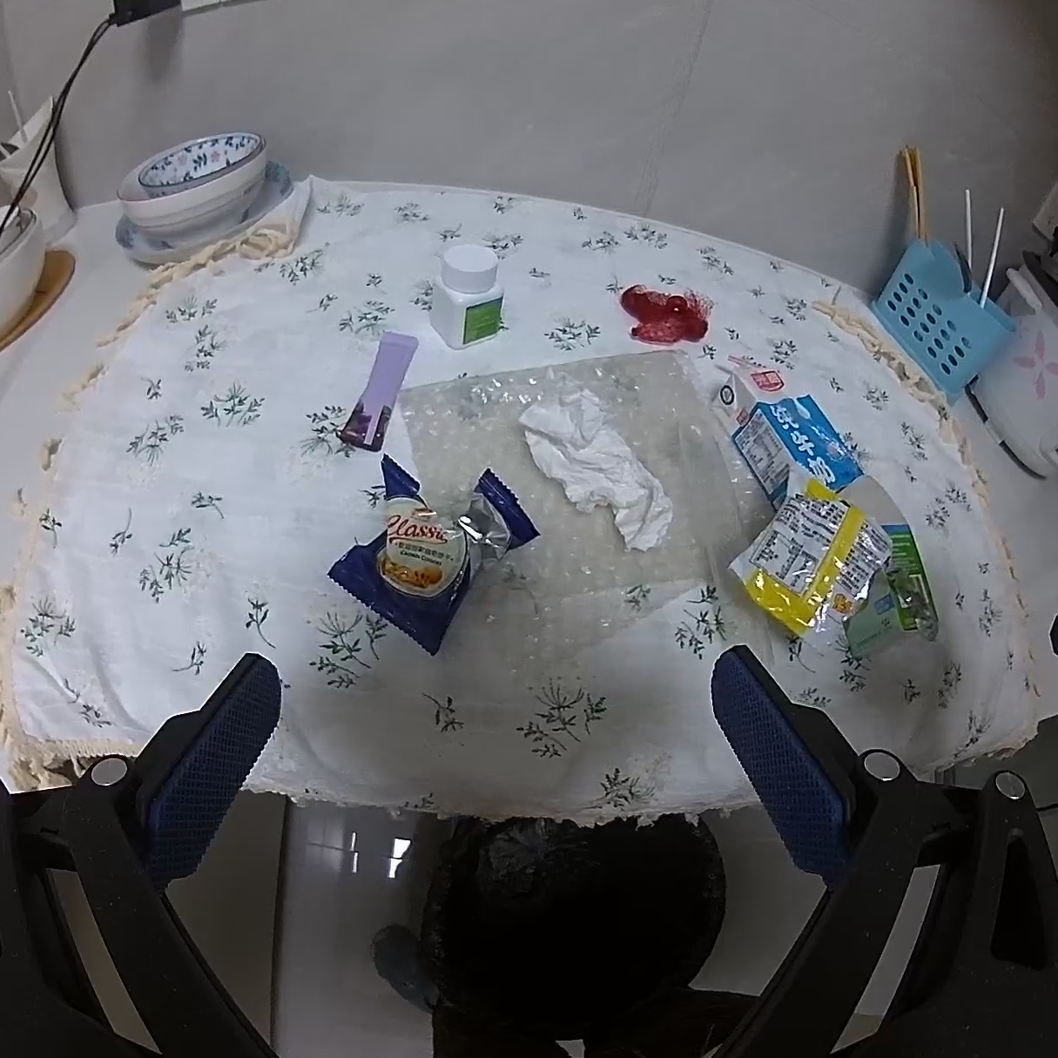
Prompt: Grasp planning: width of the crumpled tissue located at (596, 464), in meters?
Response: 0.046

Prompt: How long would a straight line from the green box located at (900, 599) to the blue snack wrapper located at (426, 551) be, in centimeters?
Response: 28.8

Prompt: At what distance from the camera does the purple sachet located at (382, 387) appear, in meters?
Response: 0.345

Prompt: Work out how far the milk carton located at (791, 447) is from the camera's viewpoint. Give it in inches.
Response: 12.3

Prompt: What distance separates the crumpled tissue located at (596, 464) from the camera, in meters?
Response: 0.299

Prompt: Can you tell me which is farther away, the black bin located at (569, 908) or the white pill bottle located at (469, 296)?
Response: black bin

